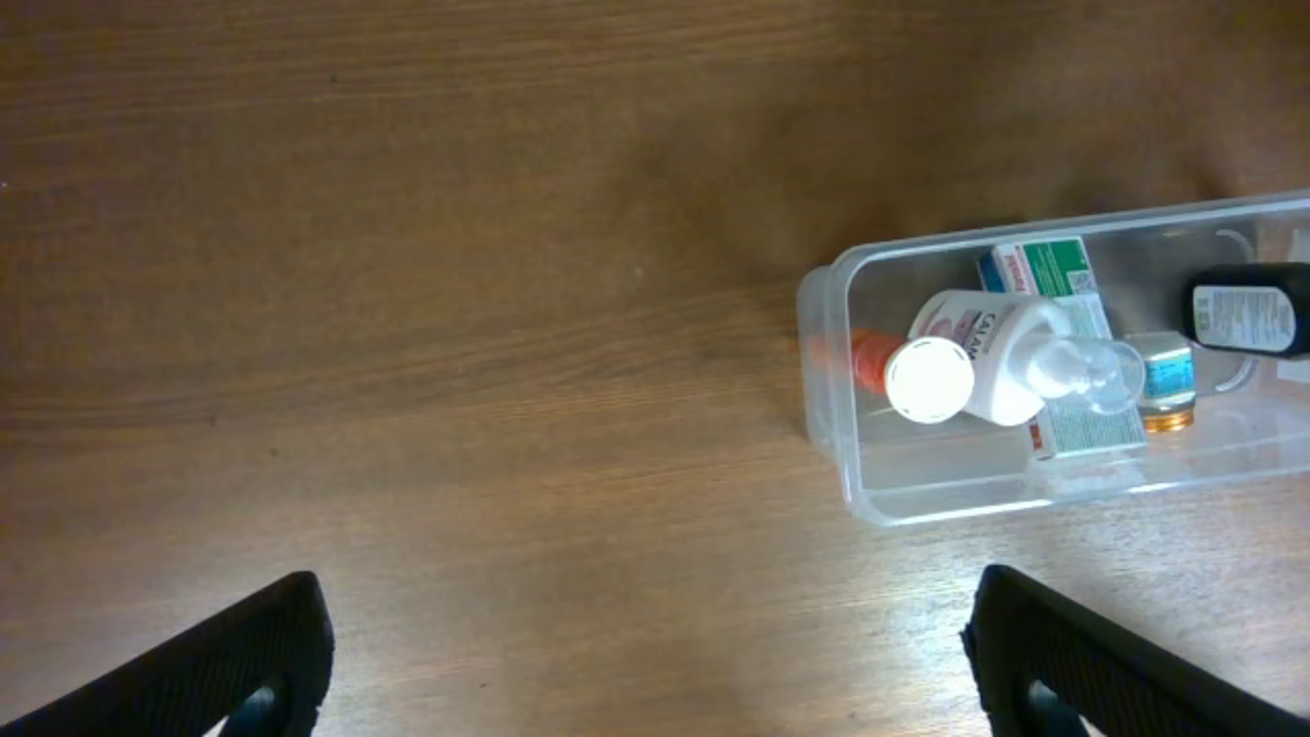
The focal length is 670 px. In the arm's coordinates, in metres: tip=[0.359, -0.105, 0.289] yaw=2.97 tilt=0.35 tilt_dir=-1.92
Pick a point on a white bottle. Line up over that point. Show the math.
White bottle: pixel (1038, 365)
Going straight down, the gripper lands at: (622, 372)
Gap right in the image ≈ 0.176 m
Gap up in the image ≈ 0.016 m
Image right, in the arm's axes = (cos(yaw), sin(yaw)) = (cos(2.97), sin(2.97)) = (-0.985, 0.171)
Image up, in the arm's axes = (-sin(yaw), cos(yaw)) = (-0.171, -0.985)
Move = gap right × image right + gap up × image up = 0.176 × (-0.985, 0.171) + 0.016 × (-0.171, -0.985) = (-0.176, 0.014) m
New position = tip + move = (0.359, -0.105) + (-0.176, 0.014) = (0.183, -0.091) m
Length of the move = √((-0.176)² + 0.014²) = 0.177 m
Lined up before moving (within 0.02 m)? 0.177 ≥ 0.02, so no
